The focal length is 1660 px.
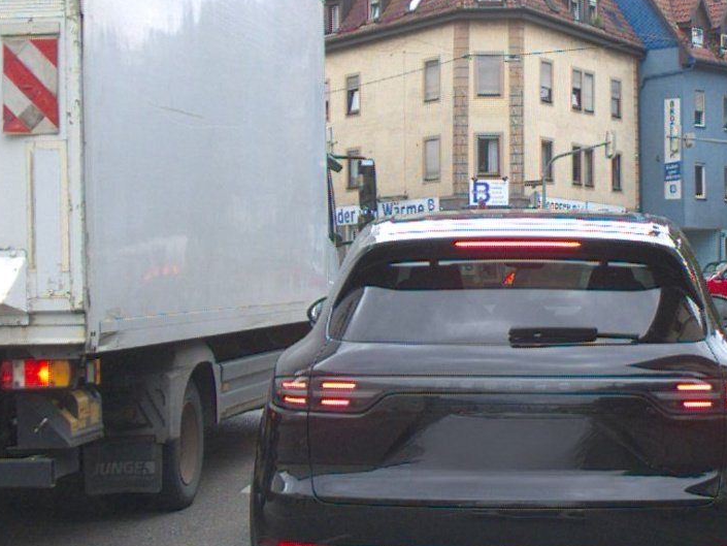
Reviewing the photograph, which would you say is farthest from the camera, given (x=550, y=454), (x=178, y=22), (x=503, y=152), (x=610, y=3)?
(x=610, y=3)

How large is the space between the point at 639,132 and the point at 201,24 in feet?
230

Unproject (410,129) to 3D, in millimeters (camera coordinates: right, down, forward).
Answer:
(2065, -5866, 71708)

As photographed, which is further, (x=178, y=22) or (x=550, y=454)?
(x=178, y=22)

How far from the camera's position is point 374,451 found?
5.63m

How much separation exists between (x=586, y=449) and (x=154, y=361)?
165 inches

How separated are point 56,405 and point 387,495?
8.50ft

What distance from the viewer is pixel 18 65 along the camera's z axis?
24.3 ft

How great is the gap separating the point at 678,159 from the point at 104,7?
71213 millimetres

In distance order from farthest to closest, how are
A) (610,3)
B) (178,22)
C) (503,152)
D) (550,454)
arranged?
1. (610,3)
2. (503,152)
3. (178,22)
4. (550,454)

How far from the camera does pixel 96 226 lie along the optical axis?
24.8 ft

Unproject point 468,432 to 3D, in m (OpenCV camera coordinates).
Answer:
(0.35, 0.51, 5.60)

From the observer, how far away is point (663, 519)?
5.37m

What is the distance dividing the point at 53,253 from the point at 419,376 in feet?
7.52

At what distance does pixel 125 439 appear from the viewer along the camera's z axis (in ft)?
29.7

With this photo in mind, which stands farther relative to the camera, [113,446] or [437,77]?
[437,77]

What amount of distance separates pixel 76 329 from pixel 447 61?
207 feet

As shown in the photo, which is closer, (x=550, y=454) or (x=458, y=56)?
(x=550, y=454)

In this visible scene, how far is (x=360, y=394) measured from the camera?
5697 millimetres

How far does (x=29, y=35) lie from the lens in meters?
7.36

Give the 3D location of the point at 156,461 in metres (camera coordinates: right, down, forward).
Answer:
(-1.10, 0.96, 9.05)

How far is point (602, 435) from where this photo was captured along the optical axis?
554 centimetres

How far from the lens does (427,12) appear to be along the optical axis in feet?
231
